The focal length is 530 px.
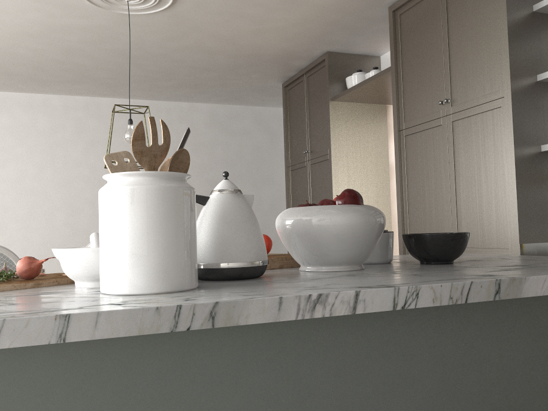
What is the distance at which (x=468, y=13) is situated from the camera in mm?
3045

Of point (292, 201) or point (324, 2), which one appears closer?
point (324, 2)

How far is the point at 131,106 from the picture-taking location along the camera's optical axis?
6016 millimetres

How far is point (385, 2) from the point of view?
3667mm

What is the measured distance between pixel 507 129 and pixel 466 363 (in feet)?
6.64

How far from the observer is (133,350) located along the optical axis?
0.81 meters

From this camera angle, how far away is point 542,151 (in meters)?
2.77

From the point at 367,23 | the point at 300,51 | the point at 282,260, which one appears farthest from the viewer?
the point at 300,51

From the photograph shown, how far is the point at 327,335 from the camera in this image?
93cm

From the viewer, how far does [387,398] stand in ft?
3.18

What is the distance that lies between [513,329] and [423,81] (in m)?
2.61

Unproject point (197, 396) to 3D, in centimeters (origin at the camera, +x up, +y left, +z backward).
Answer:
(-30, 12, -84)

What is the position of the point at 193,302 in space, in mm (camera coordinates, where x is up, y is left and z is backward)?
(-140, 116, -766)

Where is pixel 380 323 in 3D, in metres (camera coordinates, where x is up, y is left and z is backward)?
(-0.22, -0.19, -0.97)

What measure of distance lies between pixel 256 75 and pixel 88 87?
1.76 m

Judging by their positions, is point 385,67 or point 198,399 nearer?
point 198,399

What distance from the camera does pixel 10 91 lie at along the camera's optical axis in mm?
5559

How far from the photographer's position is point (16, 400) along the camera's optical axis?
2.46ft

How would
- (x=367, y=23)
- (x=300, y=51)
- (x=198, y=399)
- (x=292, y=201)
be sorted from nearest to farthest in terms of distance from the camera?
(x=198, y=399)
(x=367, y=23)
(x=300, y=51)
(x=292, y=201)

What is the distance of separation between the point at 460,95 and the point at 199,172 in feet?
12.2

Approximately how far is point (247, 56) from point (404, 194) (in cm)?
199

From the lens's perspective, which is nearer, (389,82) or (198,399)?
(198,399)

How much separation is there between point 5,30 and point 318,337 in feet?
13.0
